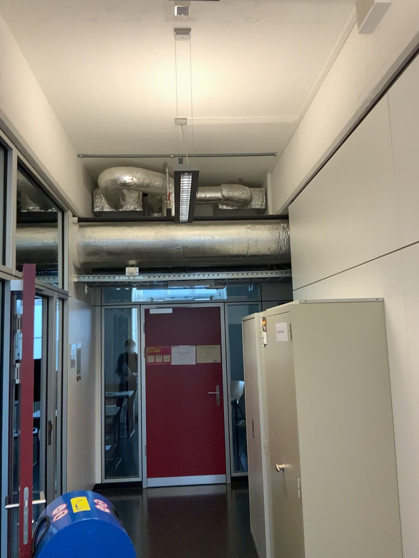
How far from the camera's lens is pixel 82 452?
15.5 feet

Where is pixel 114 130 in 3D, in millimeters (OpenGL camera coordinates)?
(-828, 1302, -4275)

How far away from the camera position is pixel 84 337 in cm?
499

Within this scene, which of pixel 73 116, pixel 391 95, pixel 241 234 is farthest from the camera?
pixel 241 234

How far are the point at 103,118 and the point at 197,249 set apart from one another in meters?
1.54

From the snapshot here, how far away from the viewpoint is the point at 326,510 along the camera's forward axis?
2502 mm

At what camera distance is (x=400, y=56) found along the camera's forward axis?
90.9 inches

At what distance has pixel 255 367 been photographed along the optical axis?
4091 millimetres

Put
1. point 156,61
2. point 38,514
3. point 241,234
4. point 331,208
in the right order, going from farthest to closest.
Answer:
point 241,234, point 331,208, point 156,61, point 38,514

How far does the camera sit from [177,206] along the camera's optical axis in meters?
3.35

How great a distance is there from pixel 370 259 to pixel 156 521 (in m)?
3.32

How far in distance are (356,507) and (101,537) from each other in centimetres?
134

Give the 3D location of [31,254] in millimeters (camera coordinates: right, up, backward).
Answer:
(-1685, 232, -4657)

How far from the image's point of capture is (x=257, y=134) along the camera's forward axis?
447cm

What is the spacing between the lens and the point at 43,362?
398cm

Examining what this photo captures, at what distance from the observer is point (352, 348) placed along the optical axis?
2.60 metres

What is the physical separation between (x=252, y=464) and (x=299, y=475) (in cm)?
166

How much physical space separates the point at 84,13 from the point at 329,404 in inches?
99.7

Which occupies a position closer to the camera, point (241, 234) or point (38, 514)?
point (38, 514)

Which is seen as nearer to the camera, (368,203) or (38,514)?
(38,514)

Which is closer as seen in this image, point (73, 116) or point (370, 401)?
point (370, 401)

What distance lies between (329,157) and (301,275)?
139cm

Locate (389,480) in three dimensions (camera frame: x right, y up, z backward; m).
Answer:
(0.92, -1.03, -2.53)
